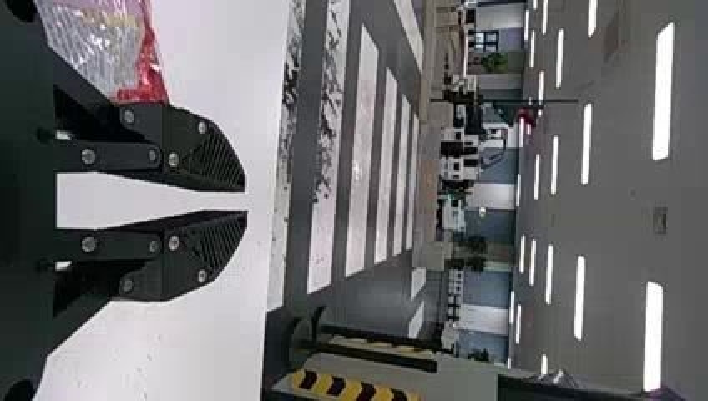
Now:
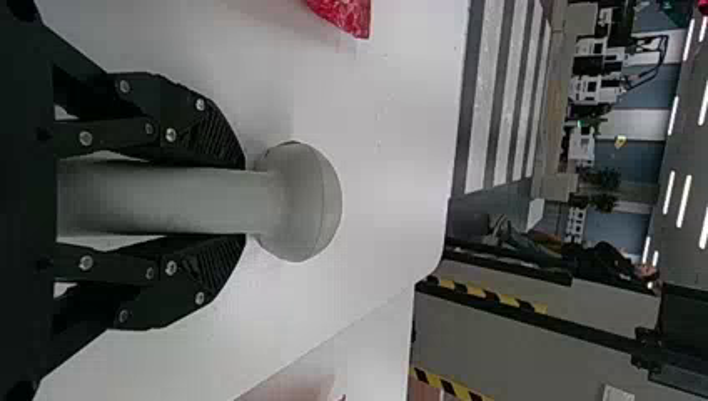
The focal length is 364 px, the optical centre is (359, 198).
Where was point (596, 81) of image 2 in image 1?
[459, 161]
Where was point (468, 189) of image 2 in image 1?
[348, 271]
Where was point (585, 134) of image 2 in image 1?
[454, 206]
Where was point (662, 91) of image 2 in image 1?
[509, 169]
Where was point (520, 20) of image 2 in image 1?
[390, 116]
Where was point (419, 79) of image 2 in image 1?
[211, 296]
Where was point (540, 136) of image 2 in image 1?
[416, 210]
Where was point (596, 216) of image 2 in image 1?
[472, 276]
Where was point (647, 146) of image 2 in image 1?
[503, 214]
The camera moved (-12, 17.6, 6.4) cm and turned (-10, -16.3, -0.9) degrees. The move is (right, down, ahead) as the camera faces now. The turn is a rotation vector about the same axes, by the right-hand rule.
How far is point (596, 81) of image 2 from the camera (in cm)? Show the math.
Same point in image 1: (459, 161)
Lens distortion: small
With the camera's turn undone = (459, 161) rotated by (10, 16.3, 0.9) degrees = (591, 88)
Disparity in y = 88 - 81 = 7 px, too small to triangulate
Depth ≈ 766.2 cm
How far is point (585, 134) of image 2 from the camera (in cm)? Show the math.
Same point in image 1: (454, 206)
Lens distortion: small
With the camera's turn undone = (454, 206) rotated by (10, 16.3, 0.9) degrees = (580, 141)
Disparity in y = 141 - 134 = 7 px, too small to triangulate
Depth ≈ 813.8 cm
